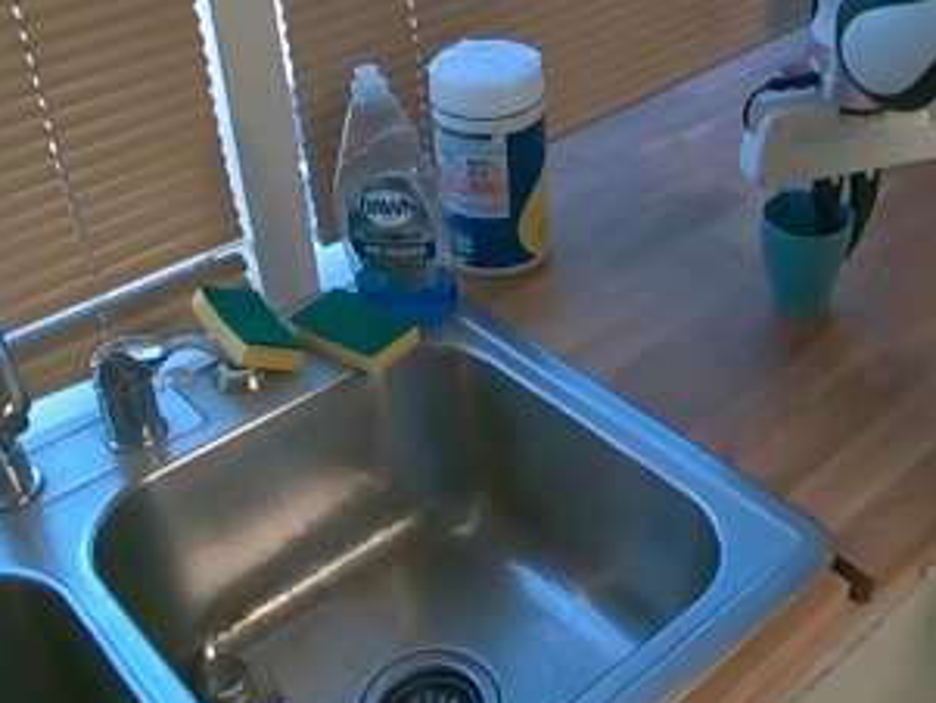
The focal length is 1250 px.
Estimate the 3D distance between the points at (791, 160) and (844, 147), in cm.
4.9
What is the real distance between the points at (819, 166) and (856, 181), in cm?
5.5
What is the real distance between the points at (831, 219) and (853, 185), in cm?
3.6
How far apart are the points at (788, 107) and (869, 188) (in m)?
0.133
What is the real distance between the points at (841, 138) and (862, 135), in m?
0.021
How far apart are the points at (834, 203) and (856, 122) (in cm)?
8.3
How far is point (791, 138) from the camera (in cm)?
105.7
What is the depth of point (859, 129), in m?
1.074
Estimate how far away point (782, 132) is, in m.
1.047
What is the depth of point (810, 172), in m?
1.078
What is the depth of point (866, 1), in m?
0.884
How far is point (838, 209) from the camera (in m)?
1.118
